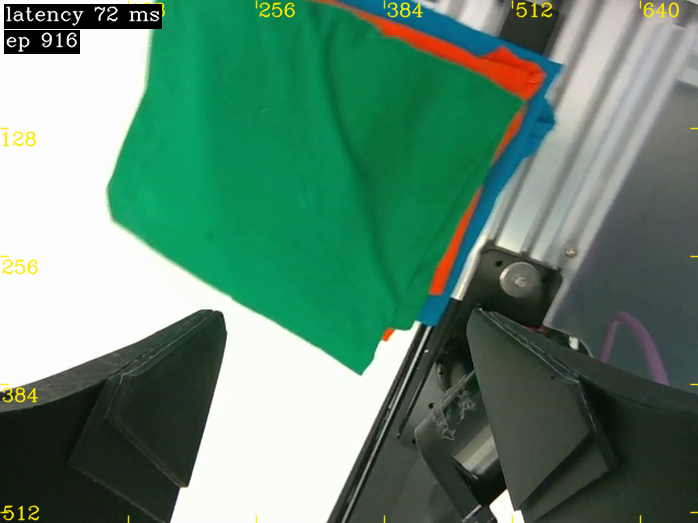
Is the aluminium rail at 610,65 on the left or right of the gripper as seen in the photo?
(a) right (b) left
(a)
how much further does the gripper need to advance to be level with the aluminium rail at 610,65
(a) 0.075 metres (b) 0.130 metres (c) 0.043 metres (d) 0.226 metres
(d)
